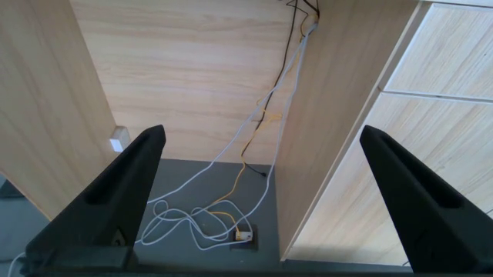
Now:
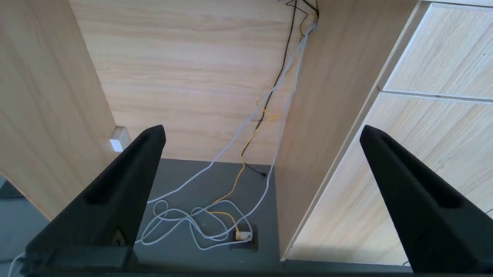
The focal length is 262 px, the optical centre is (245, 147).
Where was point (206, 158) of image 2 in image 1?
[206, 158]
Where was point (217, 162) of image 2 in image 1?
[217, 162]
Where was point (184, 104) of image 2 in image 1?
[184, 104]
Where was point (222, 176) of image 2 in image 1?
[222, 176]
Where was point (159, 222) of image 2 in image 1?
[158, 222]
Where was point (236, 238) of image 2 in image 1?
[236, 239]
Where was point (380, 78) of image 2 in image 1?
[381, 79]
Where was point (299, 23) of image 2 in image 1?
[299, 23]
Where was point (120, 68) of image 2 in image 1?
[120, 67]
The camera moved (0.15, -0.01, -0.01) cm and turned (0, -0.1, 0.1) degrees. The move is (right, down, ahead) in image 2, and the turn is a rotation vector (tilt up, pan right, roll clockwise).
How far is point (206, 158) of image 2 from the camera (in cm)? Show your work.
In image 1: (206, 158)
Lens distortion: small
Corrected for the turn = (206, 158) rotated by (0, 0.1, -0.1) degrees = (206, 158)
Shift in x = 206 − 206 = 0 px, too small to triangulate
Depth ≈ 126.2 cm
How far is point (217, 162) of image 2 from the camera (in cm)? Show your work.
In image 1: (217, 162)
Lens distortion: small
Corrected for the turn = (217, 162) rotated by (0, 0.1, -0.1) degrees = (217, 162)
Shift in x = 217 − 217 = 0 px, too small to triangulate
Depth ≈ 126.4 cm
